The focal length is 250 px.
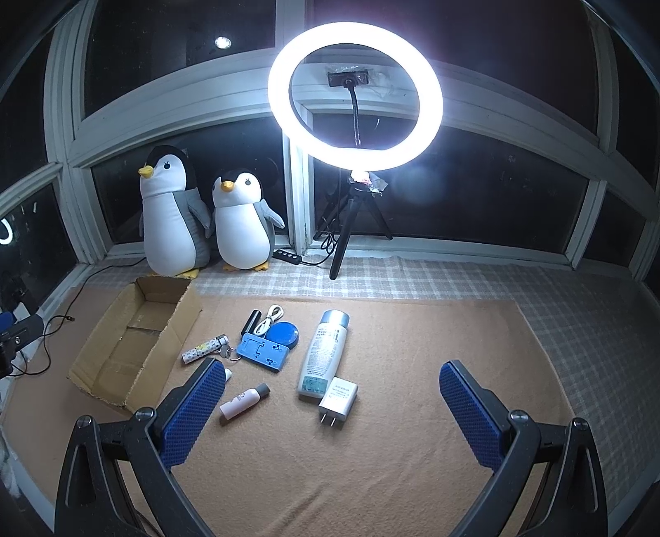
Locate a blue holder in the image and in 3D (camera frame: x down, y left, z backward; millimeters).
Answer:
[264,352], at (94, 97, -356)

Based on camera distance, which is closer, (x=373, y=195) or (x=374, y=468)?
(x=374, y=468)

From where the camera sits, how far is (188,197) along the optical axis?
1.494ft

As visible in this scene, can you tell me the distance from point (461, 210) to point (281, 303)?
1.577 ft

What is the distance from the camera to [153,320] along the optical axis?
40.1cm

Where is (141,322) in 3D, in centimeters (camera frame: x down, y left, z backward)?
(6.6, 36.6, -39.3)

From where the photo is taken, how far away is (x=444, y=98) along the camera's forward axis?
1.172 feet

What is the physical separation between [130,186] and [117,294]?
0.307m

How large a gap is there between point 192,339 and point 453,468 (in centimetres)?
43.3

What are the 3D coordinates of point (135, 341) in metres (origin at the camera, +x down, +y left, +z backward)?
(0.097, 0.356, -0.359)

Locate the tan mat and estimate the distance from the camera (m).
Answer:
[392,454], 0.251 m

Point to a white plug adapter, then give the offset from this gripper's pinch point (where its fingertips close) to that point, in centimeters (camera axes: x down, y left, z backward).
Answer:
[338,400], offset (9.9, -0.8, -15.9)

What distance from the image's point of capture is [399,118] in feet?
1.340

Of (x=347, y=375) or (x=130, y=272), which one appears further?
(x=130, y=272)

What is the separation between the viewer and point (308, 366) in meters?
0.329

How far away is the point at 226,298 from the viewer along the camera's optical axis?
463 millimetres

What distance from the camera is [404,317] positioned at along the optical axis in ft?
1.405

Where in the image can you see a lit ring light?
(354, 97)

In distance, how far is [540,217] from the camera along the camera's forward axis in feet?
1.755

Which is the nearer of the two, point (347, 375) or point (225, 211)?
point (347, 375)

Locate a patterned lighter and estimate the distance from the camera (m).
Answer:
(205,349), 0.354 m

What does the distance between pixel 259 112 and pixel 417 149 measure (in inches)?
11.96

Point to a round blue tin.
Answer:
[284, 334]
